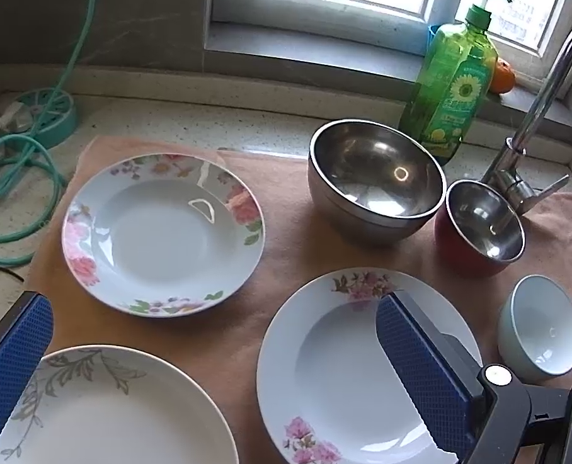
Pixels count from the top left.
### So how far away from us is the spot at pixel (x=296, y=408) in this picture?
26.5 centimeters

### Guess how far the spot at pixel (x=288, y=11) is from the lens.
55.6 centimeters

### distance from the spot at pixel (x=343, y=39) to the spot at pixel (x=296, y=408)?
56.3 centimeters

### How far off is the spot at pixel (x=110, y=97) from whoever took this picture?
51.5 centimeters

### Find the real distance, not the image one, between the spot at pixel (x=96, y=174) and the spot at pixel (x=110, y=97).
21.4 centimeters

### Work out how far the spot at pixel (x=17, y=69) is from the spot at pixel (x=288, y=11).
45.3 centimeters

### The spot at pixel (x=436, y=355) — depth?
8.5 centimeters

